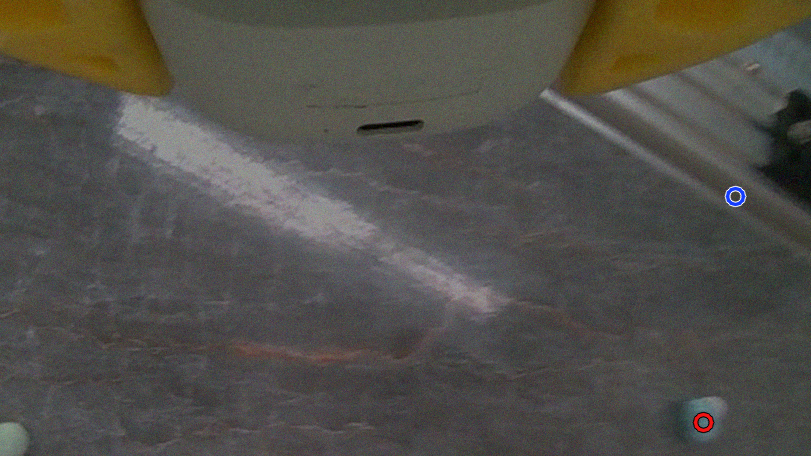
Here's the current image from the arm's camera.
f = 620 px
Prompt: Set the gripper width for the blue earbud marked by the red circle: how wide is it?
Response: 2.0 centimeters

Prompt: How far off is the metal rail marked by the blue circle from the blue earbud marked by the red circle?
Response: 14.4 centimeters

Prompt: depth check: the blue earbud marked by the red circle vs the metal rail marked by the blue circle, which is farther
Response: the metal rail

